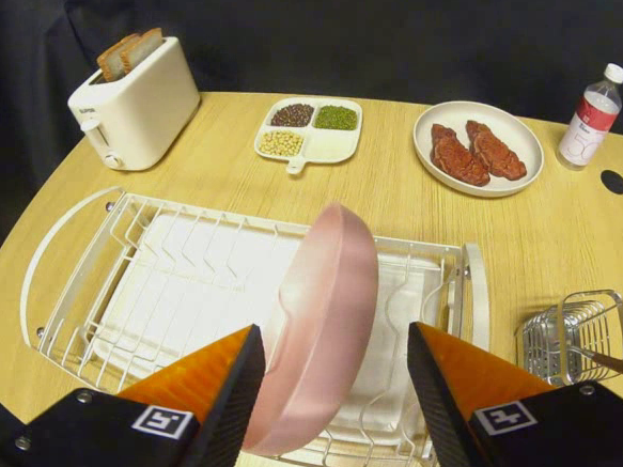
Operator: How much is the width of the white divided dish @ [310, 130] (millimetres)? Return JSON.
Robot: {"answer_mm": 152}
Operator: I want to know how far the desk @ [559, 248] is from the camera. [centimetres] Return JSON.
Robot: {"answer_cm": 35.7}
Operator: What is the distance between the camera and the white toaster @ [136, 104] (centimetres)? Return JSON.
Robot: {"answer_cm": 40.4}
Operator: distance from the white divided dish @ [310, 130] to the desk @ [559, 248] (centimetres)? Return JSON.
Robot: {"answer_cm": 38.5}
